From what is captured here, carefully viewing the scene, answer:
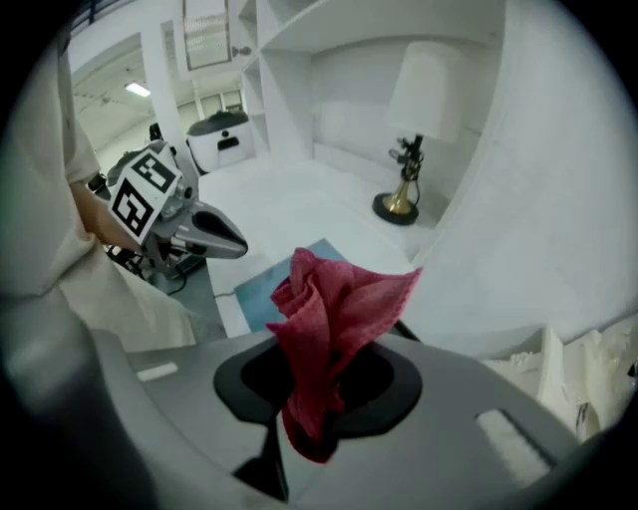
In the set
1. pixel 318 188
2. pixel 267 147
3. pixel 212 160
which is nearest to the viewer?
pixel 318 188

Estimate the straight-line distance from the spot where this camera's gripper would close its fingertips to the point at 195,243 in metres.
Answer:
0.17

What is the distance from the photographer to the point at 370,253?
0.32m

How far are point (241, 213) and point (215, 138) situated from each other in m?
0.96

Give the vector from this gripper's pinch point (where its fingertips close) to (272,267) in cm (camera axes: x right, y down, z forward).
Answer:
(-9.3, -2.3, 18.2)

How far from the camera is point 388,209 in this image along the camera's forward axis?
14.49 inches

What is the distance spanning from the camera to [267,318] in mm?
223

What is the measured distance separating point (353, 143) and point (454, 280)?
1.919 feet

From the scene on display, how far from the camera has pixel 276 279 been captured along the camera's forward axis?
0.27 meters

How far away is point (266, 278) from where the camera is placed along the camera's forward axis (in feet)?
0.89

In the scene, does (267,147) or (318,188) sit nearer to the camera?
(318,188)

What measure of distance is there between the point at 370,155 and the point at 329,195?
0.24 m

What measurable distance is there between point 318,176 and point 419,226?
0.42 m

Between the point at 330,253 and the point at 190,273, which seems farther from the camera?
the point at 190,273

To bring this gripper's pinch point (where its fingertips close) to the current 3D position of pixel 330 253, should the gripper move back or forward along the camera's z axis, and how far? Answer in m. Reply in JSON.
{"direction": "forward", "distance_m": 0.203}

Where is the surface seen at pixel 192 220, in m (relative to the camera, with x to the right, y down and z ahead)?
(-0.176, -0.043, 0.164)

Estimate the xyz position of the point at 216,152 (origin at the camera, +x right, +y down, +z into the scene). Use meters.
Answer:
(-0.797, -0.747, 0.867)

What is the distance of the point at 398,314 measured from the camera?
7.0 centimetres

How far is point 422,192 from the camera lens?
0.40 meters

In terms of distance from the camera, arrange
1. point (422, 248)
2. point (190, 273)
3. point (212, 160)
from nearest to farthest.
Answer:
1. point (422, 248)
2. point (212, 160)
3. point (190, 273)

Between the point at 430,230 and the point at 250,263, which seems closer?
the point at 250,263

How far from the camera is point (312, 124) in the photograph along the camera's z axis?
0.58 meters

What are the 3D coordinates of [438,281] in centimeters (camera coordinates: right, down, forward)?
(23.2, 5.9, 25.7)

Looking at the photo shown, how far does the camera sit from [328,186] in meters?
0.51

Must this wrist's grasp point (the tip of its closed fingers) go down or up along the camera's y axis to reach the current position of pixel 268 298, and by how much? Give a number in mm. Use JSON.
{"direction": "down", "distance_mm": 27}

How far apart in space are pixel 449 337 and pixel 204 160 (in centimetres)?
158.4

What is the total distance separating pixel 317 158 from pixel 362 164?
283 millimetres
